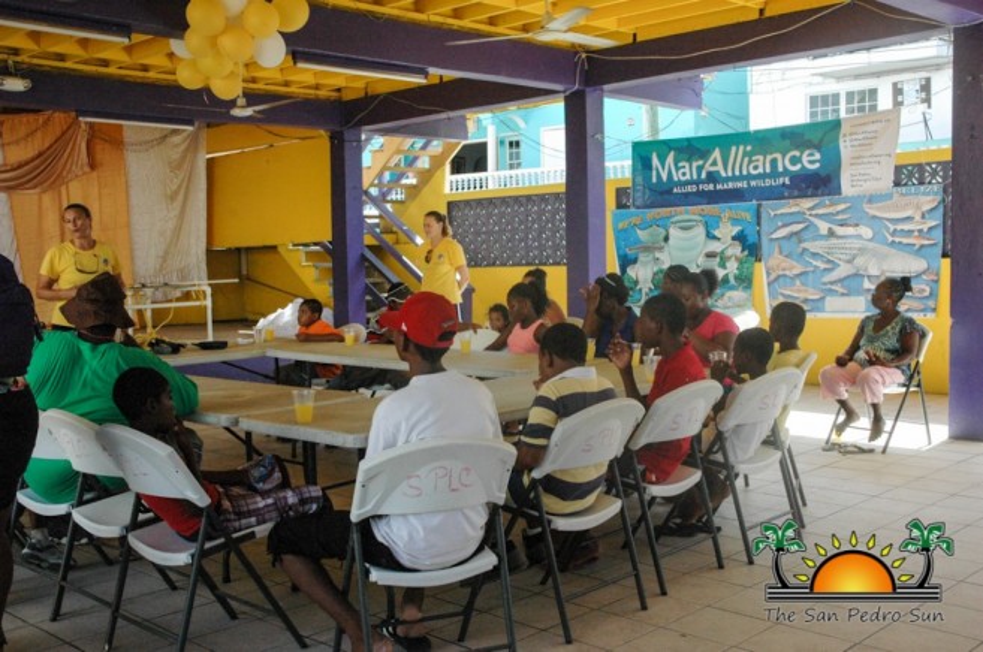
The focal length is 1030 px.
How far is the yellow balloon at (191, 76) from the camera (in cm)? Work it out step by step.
Opposite edges: (176, 77), (207, 77)
Actual span ≈ 19.5 cm
Span in the image = 207 - 176 = 31 px
Depth = focal length × actual span / span in the image = 1030 × 19.5 / 31 = 647.9 cm
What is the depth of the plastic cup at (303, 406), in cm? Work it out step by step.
Opposite edges: (303, 388), (303, 423)
Actual span ≈ 13.2 cm
Span in the image = 423 - 388 = 35 px
Depth = focal length × actual span / span in the image = 1030 × 13.2 / 35 = 388.5 cm
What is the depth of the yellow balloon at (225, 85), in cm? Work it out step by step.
Opposite edges: (208, 86), (242, 86)
Actual span ≈ 21.2 cm
Span in the image = 242 - 208 = 34 px
Depth = focal length × actual span / span in the image = 1030 × 21.2 / 34 = 642.2 cm
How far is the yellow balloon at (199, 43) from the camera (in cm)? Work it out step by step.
Opposite edges: (184, 43), (215, 43)
Actual span ≈ 17.9 cm
Span in the image = 215 - 184 = 31 px
Depth = focal length × actual span / span in the image = 1030 × 17.9 / 31 = 594.7 cm
